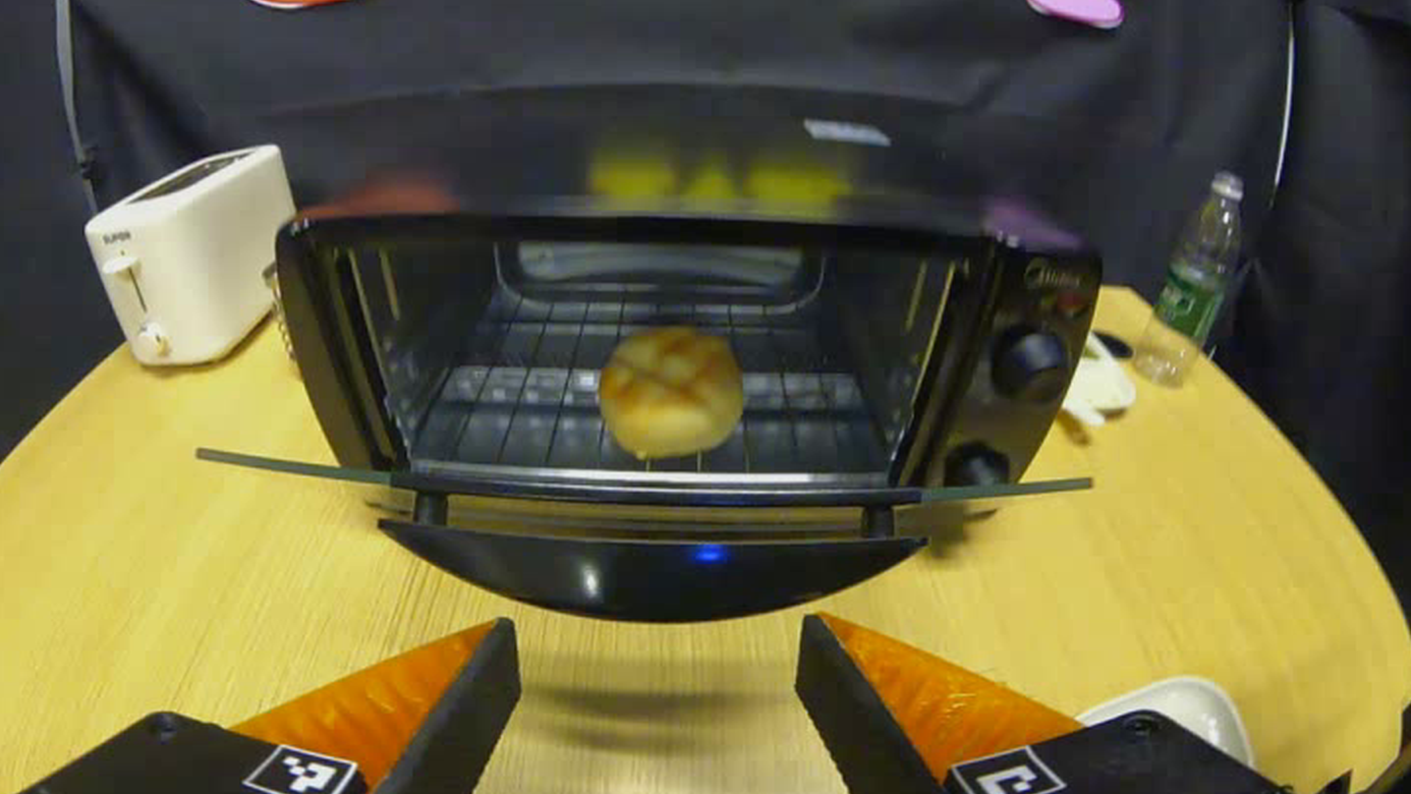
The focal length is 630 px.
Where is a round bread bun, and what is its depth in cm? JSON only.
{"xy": [675, 374], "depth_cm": 25.1}
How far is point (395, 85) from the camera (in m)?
0.560
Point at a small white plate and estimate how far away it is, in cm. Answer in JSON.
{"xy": [1156, 698], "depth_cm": 17.5}
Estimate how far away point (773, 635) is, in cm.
23.7
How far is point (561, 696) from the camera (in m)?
0.210
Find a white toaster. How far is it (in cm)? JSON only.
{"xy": [185, 236], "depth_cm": 36.0}
